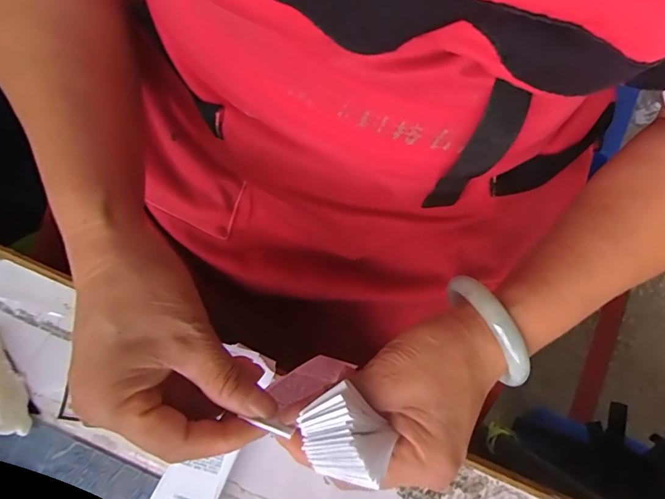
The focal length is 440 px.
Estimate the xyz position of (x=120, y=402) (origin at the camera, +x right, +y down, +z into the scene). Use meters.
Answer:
(-0.095, 0.069, 0.203)

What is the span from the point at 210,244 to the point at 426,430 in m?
0.249

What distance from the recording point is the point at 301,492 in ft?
0.998

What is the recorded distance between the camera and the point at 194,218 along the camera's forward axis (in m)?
0.380

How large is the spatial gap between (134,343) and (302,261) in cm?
18.2

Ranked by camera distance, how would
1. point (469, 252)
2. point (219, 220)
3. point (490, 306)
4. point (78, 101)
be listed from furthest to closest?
point (219, 220), point (469, 252), point (78, 101), point (490, 306)

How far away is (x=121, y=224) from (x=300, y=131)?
0.119 metres

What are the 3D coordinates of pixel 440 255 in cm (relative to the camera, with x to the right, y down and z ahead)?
(8.4, 0.5, 33.8)

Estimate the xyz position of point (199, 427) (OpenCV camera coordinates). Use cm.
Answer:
(-6.5, 8.7, 21.9)

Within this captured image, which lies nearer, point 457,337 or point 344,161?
point 457,337

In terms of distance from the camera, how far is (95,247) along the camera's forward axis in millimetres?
218

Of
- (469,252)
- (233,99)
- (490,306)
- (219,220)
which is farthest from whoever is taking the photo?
(219,220)

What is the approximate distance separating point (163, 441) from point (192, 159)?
9.00 inches

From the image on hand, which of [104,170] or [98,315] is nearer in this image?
[98,315]

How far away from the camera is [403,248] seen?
0.339m

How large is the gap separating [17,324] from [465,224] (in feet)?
1.098

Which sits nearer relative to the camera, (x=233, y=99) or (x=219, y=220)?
(x=233, y=99)

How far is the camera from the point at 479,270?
341 millimetres

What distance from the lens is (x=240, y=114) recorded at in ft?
0.958

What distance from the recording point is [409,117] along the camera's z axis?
0.254 metres

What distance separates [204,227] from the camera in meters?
0.383

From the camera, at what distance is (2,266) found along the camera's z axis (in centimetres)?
33.9

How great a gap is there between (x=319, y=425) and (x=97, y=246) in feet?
0.449
